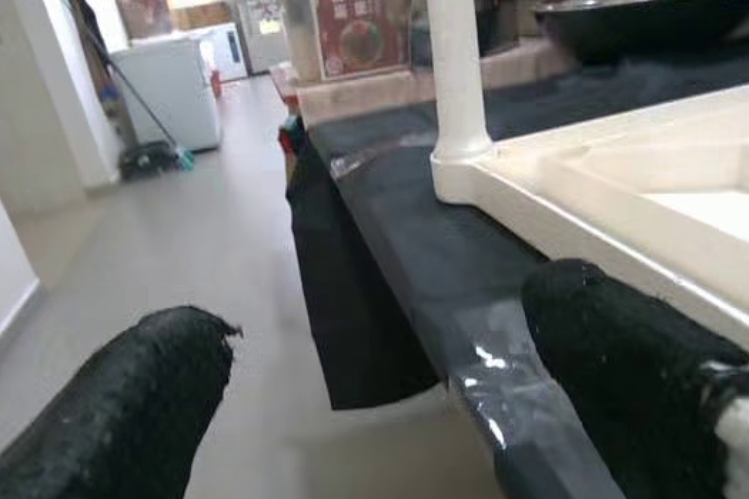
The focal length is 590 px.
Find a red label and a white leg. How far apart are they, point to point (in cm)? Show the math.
Red label: pixel (361, 9), depth ≈ 116.3 cm
White leg: pixel (465, 141), depth ≈ 45.2 cm
Gap in the image plane ≈ 41.9 cm
Depth gap = 116.3 - 45.2 = 71.1 cm
Total distance = √(gap in the image plane² + depth gap²) = √(41.9² + 71.1²) = 82.5 cm
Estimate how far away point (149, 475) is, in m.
0.072
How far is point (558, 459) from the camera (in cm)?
21.6
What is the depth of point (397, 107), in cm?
84.8
